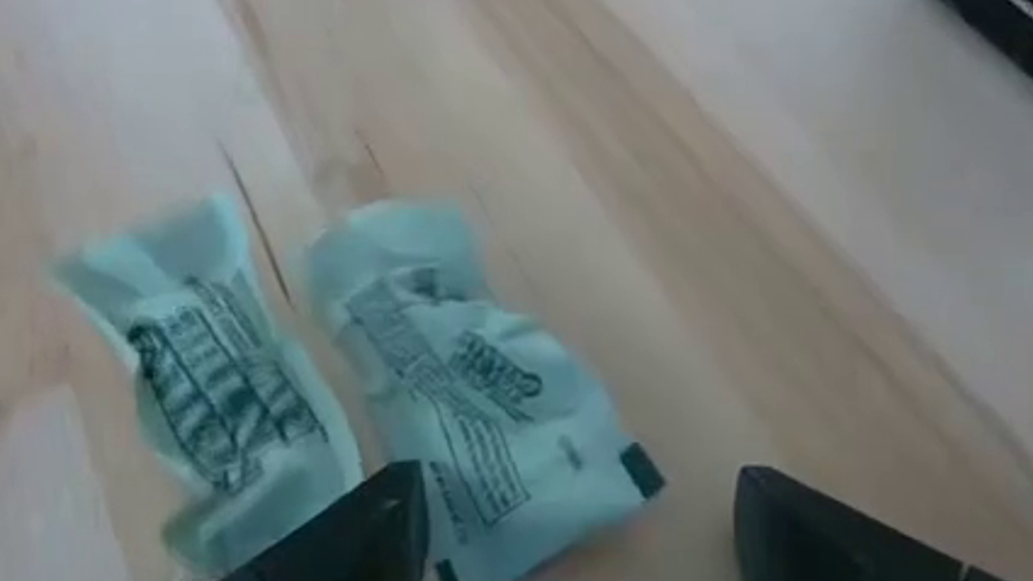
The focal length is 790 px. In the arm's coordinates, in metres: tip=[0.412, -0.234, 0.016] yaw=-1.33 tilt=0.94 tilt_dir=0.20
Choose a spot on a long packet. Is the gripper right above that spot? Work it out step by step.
Long packet: at (489, 404)
Where the gripper would land: (582, 500)
Error right in the picture ≈ -0.013 m
Error up in the picture ≈ 0.013 m
Picture right, in the arm's axes = (cos(yaw), sin(yaw)) = (cos(-1.33), sin(-1.33)) = (0.238, -0.971)
Picture up, in the arm's axes = (-sin(yaw), cos(yaw)) = (0.971, 0.238)
Move = error right × picture right + error up × picture up = -0.013 × (0.238, -0.971) + 0.013 × (0.971, 0.238) = (0.010, 0.016) m
New position = tip + move = (0.412, -0.234) + (0.010, 0.016) = (0.422, -0.218) m
Distance to move = √(0.010² + 0.016²) = 0.019 m
Lined up (within 0.02 m)? 0.019 < 0.02, so yes
